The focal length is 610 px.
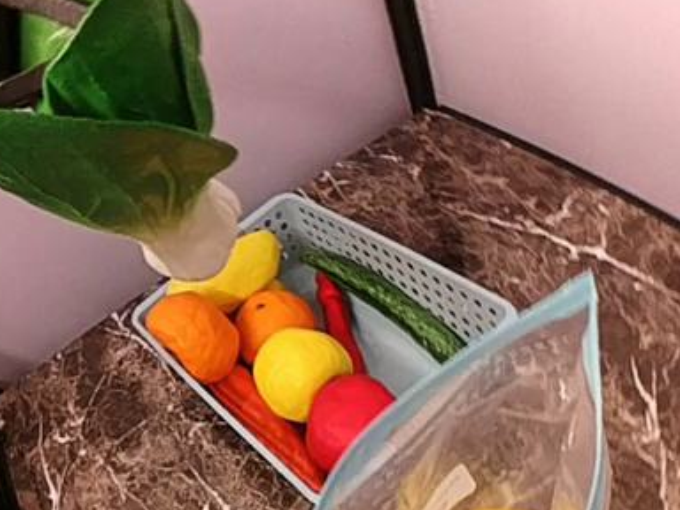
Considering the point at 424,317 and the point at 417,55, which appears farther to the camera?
the point at 417,55

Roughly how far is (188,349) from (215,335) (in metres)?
0.02

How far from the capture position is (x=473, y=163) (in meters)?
0.72

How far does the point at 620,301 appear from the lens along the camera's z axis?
0.52 metres

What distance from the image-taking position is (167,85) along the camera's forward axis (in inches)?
7.12

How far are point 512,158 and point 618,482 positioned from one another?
1.374ft

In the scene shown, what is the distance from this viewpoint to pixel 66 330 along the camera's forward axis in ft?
2.37

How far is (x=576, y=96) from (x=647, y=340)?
292 mm

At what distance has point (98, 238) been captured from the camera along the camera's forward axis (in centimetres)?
69.7

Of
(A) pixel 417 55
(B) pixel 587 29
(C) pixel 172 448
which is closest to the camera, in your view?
(C) pixel 172 448

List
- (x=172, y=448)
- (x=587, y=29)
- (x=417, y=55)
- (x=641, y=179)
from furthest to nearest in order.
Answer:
(x=417, y=55) > (x=641, y=179) > (x=587, y=29) > (x=172, y=448)

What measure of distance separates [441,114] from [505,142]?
117 mm

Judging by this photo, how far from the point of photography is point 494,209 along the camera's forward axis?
0.65 m

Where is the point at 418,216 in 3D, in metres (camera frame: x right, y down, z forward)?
(0.088, -0.043, 0.675)

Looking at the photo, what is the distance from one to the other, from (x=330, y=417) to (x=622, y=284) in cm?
31.5

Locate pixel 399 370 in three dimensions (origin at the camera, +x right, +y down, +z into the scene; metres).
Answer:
(0.053, 0.102, 0.529)

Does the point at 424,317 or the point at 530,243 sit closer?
the point at 424,317

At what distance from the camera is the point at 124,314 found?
686 millimetres

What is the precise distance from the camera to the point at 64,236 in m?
0.67

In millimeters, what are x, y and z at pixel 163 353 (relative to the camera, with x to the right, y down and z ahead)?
(-152, 83, 502)

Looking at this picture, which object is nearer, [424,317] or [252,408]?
[252,408]

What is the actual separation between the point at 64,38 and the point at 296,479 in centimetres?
31.4

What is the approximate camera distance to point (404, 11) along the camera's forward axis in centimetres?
78.4
